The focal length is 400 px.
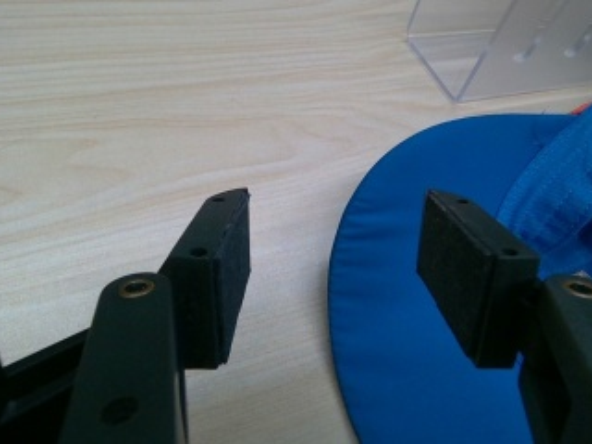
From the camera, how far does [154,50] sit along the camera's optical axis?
0.729 feet

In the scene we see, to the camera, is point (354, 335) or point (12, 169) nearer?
point (354, 335)

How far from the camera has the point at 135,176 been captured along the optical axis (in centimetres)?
17.6

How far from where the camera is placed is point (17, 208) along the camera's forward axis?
6.33 inches

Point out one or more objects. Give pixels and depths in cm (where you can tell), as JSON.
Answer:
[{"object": "blue brim", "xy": [400, 306], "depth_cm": 14.9}, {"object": "clear holder", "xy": [557, 47]}]

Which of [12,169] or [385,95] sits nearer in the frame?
[12,169]

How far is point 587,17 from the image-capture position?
0.203 meters

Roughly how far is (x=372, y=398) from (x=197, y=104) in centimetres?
15.7

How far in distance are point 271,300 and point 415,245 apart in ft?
0.195

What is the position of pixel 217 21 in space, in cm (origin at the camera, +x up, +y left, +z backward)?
(12.2, 4.8, -24.5)

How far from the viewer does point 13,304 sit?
14.1cm

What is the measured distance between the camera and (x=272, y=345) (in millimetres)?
145

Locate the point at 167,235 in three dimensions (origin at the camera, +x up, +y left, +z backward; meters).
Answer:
(-0.006, 0.051, -0.163)

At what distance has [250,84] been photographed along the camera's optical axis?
218 mm

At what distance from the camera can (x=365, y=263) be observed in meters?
0.148

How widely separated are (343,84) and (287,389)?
0.548 ft

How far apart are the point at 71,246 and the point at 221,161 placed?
7.1 centimetres

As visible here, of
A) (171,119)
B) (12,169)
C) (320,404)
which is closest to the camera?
(320,404)
